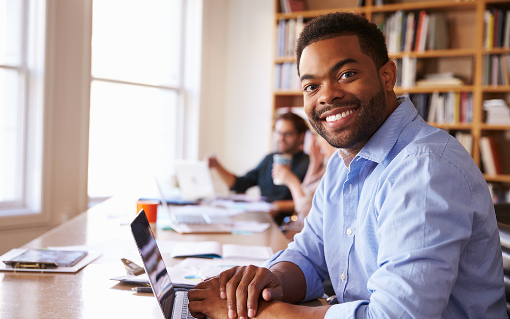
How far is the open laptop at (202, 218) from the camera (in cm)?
184.7
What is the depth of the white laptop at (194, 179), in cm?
254.9
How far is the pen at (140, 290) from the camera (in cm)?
102.8
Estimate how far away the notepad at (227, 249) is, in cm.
139.8
